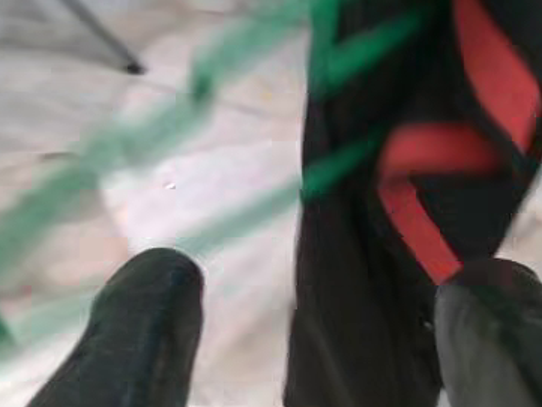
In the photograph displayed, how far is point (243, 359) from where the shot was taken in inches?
31.86

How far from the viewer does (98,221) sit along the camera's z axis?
0.949m

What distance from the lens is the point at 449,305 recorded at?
9.4 cm

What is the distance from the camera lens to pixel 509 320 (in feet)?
0.250

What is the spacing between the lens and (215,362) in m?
0.806

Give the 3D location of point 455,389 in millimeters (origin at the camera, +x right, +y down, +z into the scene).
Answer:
(28, 28, 89)

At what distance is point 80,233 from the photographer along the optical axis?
0.936m

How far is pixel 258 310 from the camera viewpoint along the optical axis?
855 millimetres

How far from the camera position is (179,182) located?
992mm

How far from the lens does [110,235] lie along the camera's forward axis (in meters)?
0.933
